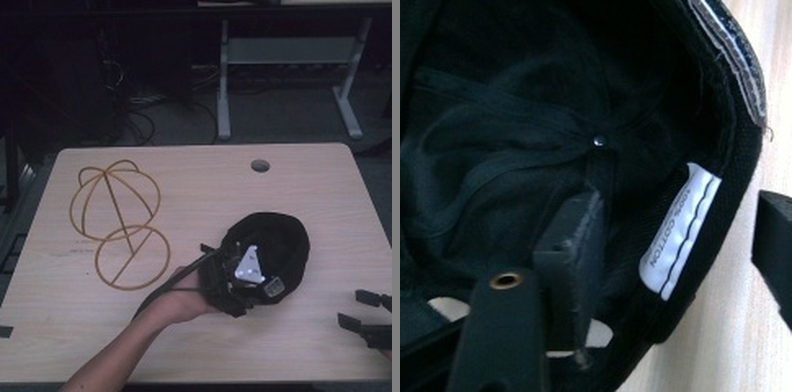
nearer the camera? the black cap at x=505, y=139 or point x=744, y=257
point x=744, y=257
Estimate, in the real 3D scene, the distance from point x=499, y=37 to point x=624, y=225. Answer in cm. Just the number.
12.1
Please tell me the depth of point x=624, y=225 as seen from the camera. Answer in cm. Just the number.
17.7
Judging from the image, how far is the black cap at x=505, y=139 from point x=744, y=257 (cm)? Just the number.
13.7
What distance separates point x=745, y=175 from point x=500, y=144 (cm)? Just the number.
14.2
For point x=499, y=37 and point x=745, y=175, whose distance to the camera is larger?
point x=499, y=37
Depth to point x=456, y=179, please. Answer in cm. Just the number.
19.9
